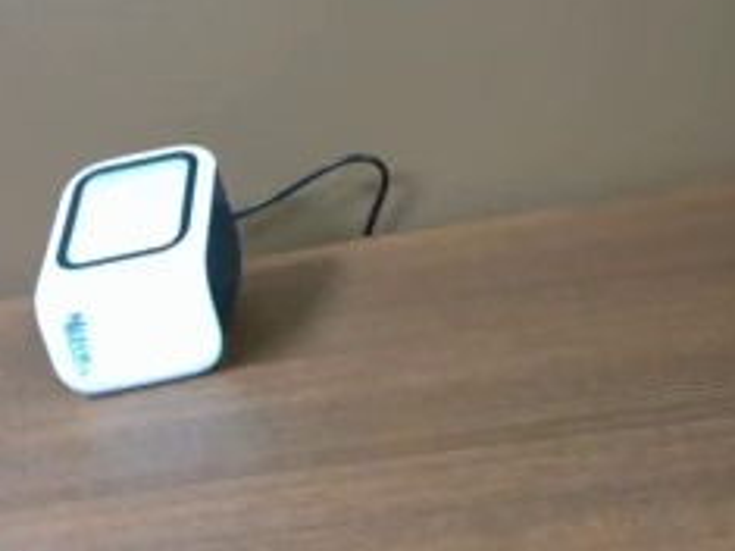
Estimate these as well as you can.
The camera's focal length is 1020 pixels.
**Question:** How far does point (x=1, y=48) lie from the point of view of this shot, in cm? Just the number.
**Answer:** 64.9

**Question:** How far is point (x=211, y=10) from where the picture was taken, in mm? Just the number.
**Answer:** 616

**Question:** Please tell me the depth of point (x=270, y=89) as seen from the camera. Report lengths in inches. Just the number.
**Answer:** 24.9

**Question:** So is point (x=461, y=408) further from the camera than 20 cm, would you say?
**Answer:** Yes.

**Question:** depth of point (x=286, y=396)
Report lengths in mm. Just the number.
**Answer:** 507

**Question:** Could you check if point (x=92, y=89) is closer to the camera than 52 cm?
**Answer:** No.

